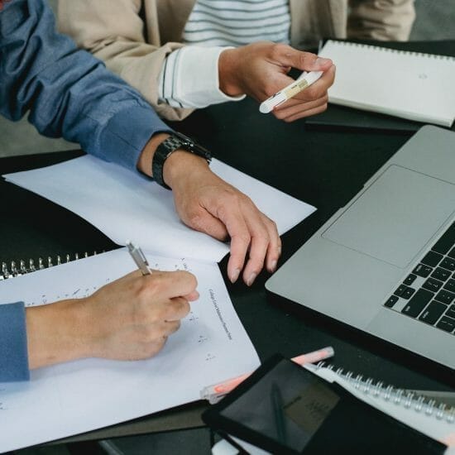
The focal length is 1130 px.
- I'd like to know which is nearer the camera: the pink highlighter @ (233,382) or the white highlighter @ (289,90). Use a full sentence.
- Of the pink highlighter @ (233,382) and the white highlighter @ (289,90), the camera is closer to the pink highlighter.
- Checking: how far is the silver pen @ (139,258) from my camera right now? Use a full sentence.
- The silver pen @ (139,258) has a depth from the camera of 0.983 m.
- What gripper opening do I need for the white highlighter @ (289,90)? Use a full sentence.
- The width of the white highlighter @ (289,90) is 0.011 m.
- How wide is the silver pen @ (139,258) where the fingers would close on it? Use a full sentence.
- The silver pen @ (139,258) has a width of 0.010 m.
